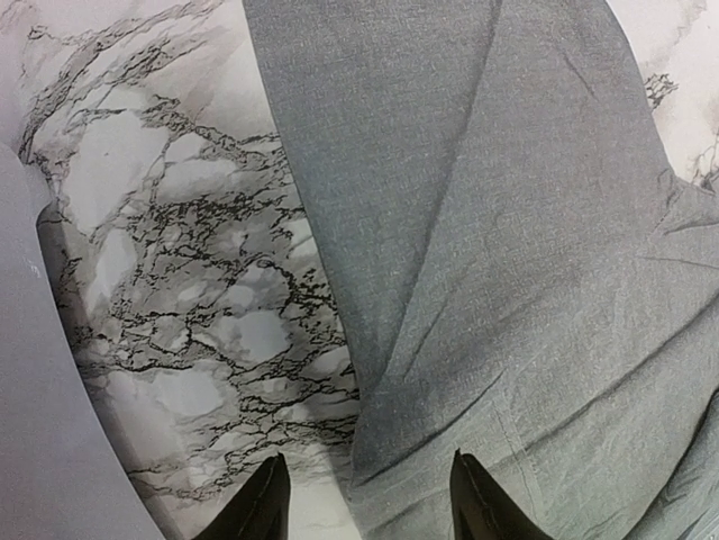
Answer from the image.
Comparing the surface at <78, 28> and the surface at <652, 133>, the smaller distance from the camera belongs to the surface at <78, 28>.
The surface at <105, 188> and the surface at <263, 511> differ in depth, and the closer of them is the surface at <263, 511>.
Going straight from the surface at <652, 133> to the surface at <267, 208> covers 19.3 centimeters.
